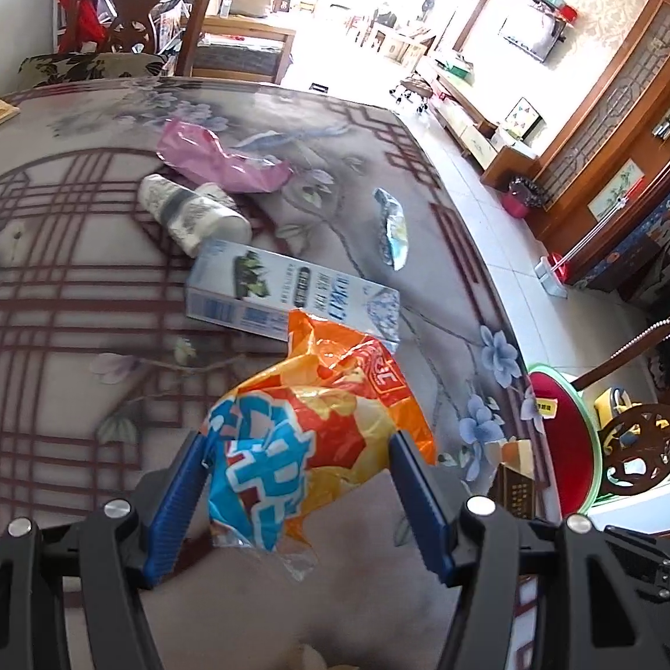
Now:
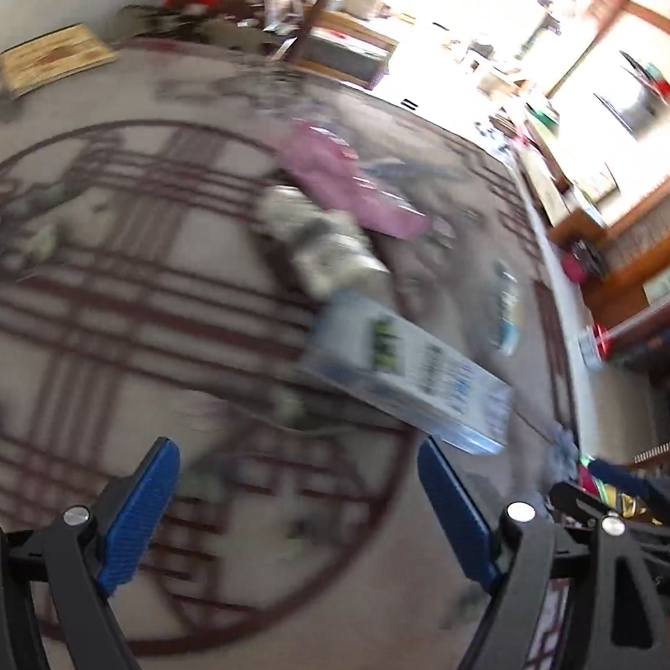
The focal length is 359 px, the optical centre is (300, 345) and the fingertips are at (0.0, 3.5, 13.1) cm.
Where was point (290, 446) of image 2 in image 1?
[190, 382]
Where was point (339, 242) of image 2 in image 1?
[195, 203]
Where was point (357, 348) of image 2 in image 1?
[225, 282]
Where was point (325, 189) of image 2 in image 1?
[198, 170]
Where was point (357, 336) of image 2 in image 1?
[225, 273]
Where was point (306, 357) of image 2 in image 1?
[187, 304]
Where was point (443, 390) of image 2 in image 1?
[317, 302]
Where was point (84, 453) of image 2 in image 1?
[25, 424]
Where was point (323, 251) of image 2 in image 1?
[185, 214]
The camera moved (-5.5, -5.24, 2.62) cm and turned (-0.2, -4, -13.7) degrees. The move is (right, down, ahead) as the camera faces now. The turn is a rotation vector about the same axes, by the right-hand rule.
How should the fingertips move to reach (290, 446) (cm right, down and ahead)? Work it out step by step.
Match in image 1: (190, 382)
Lens distortion: small
Without the rotation = (190, 382) rotated by (0.2, 4, 13.7) degrees = (211, 356)
Parallax in y = 356 - 446 = -90 px
Pixels from centre = 356 - 345 = 11 px
Depth = (focal length * move down - pixels from centre * move ahead) / parallax = (359 * (-5.24) - 11 * 2.62) / (-90) = (-1881.16 - 28.82) / (-90) = -1909.98 / (-90) = 21.2 cm
Right of the camera = (x - centre x) * depth / focal length = (290 - 300) * 21.2 / 359 = -0.6 cm
Down from the camera = (y - centre y) * depth / focal length = (446 - 345) * 21.2 / 359 = 6.0 cm
From the fingertips = (right, down, depth) - fingertips = (-0.6, 6.0, 21.2) - (0.0, 3.5, 13.1) = (-0.6, 2.5, 8.1) cm
Would the fingertips close on that exact spot? no
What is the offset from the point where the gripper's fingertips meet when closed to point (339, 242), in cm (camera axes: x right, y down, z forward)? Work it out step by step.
Match in image 1: (195, 203)
Lens distortion: too large to triangulate
Depth: about 21.4 cm
Right of the camera: about 2.4 cm
Down from the camera: about -6.4 cm
From the fingertips = (right, down, depth) - fingertips = (2.4, -6.4, 21.4) - (0.0, 3.5, 13.1) = (2.4, -9.9, 8.3) cm
Would the fingertips close on that exact spot? no
